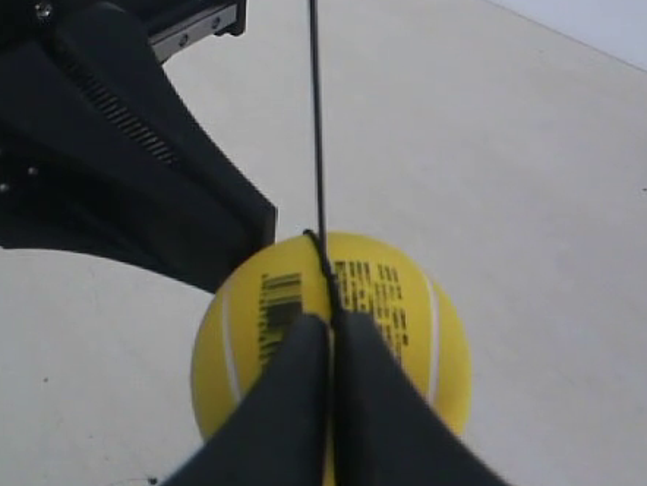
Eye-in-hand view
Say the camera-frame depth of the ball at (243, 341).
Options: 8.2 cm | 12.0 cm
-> 12.0 cm
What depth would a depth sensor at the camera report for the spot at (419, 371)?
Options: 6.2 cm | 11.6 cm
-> 11.6 cm
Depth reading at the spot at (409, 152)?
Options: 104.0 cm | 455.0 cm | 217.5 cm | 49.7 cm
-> 49.7 cm
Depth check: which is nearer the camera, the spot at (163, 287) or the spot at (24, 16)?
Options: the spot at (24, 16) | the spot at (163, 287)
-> the spot at (24, 16)
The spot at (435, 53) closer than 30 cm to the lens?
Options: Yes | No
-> No
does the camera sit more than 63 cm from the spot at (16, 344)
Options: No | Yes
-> No
